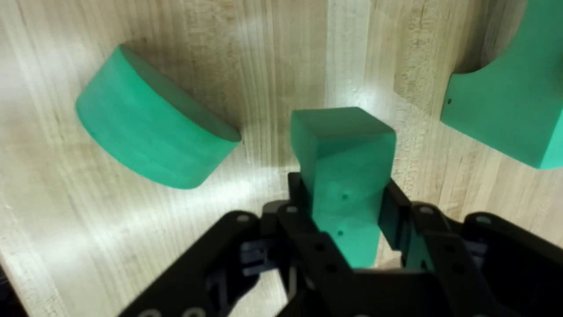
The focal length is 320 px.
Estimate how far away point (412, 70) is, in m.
0.213
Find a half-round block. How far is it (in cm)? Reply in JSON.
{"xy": [153, 121], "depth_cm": 14.5}
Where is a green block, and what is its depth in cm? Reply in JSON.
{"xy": [347, 182], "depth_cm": 14.7}
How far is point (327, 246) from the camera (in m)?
0.096
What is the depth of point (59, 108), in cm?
17.0
